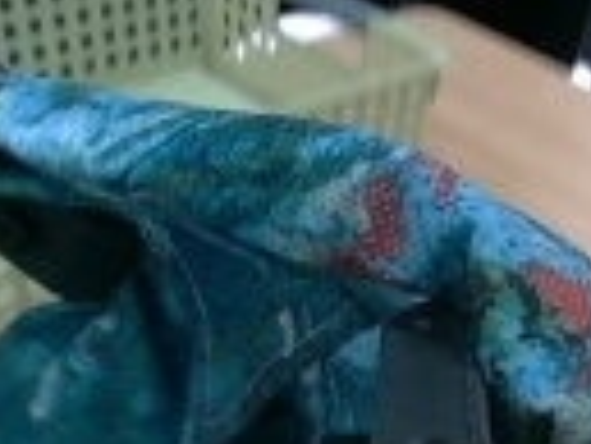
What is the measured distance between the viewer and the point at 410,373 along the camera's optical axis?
8.8 centimetres

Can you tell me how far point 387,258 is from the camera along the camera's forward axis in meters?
0.102

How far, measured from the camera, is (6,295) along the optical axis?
1.372 ft

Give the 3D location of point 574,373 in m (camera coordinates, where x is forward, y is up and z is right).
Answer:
(0.087, -0.014, 0.025)

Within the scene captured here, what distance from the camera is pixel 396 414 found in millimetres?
81

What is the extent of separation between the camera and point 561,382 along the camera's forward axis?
0.086 m

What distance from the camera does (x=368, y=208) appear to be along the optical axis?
0.105 metres

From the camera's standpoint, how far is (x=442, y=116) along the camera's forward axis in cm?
64.8

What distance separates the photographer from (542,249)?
3.82 inches

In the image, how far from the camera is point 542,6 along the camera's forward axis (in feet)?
5.434
